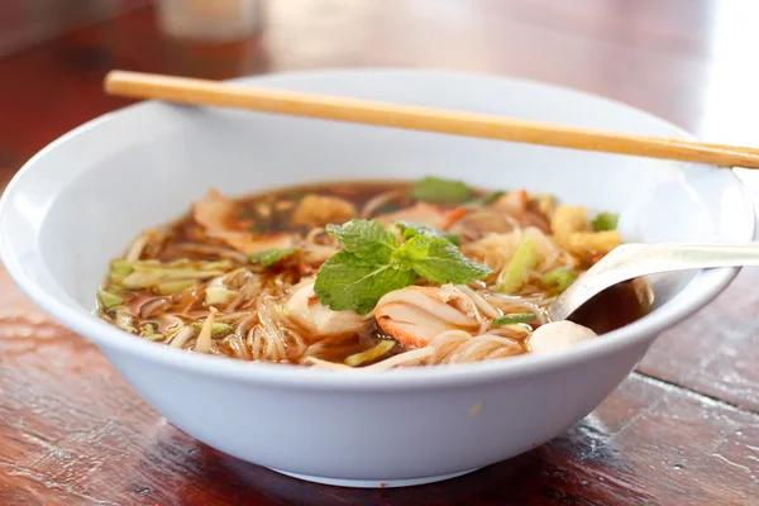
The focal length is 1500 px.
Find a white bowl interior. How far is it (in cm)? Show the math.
Pixel: (292, 148)
Endpoints: (14, 199), (728, 173)
Apparent size = √((728 − 14)² + (199 − 173)²) = 714 px
Actual size ≈ 21.0 cm
Distance = focal length × actual size ÷ apparent size = 1500 × 21.0 ÷ 714 = 44.1 cm
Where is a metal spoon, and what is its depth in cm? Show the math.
Pixel: (647, 266)
Endpoints: (548, 306), (758, 243)
Apparent size = √((758 − 548)² + (306 − 243)²) = 219 px
Actual size ≈ 5.2 cm
Distance = focal length × actual size ÷ apparent size = 1500 × 5.2 ÷ 219 = 35.6 cm
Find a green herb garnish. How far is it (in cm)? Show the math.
Pixel: (386, 266)
Endpoints: (316, 275), (487, 267)
Apparent size = √((487 − 316)² + (275 − 267)²) = 171 px
Actual size ≈ 4.2 cm
Distance = focal length × actual size ÷ apparent size = 1500 × 4.2 ÷ 171 = 36.8 cm
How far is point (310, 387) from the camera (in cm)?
29.8
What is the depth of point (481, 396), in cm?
30.8
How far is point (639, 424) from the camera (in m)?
0.36
